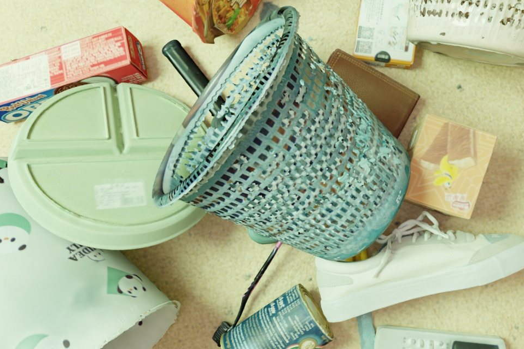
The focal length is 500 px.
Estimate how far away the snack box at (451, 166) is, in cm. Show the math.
Opposite edges: (458, 123), (430, 208)
Real size parallel to the image plane ≈ 10.2 cm
Size in pixels = √((458 − 430)² + (208 − 123)²) = 89 px
Depth = focal length × real size / size in pixels = 500 × 10.2 / 89 = 57.3 cm
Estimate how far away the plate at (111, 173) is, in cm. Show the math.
Opposite edges: (24, 210), (203, 211)
Real size parallel to the image plane ≈ 20.2 cm
Size in pixels = √((203 − 24)² + (211 − 210)²) = 179 px
Depth = focal length × real size / size in pixels = 500 × 20.2 / 179 = 56.4 cm
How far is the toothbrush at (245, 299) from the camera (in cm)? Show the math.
Opposite edges: (281, 244), (214, 341)
Real size parallel to the image plane ≈ 14.2 cm
Size in pixels = √((281 − 214)² + (341 − 244)²) = 118 px
Depth = focal length × real size / size in pixels = 500 × 14.2 / 118 = 60.2 cm
